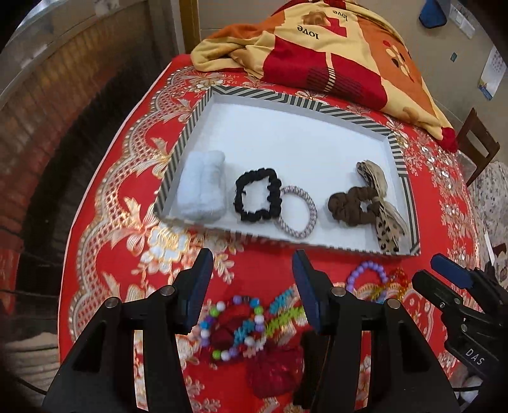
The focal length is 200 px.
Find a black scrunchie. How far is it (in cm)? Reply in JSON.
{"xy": [249, 177], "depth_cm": 22.7}
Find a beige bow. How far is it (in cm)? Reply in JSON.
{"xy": [390, 225], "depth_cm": 19.4}
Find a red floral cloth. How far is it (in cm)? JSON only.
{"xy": [122, 253], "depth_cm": 19.8}
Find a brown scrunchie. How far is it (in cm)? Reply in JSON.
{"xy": [344, 207], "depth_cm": 20.9}
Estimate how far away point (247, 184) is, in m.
0.240
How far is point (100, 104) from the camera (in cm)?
29.4
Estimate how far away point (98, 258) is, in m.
0.191
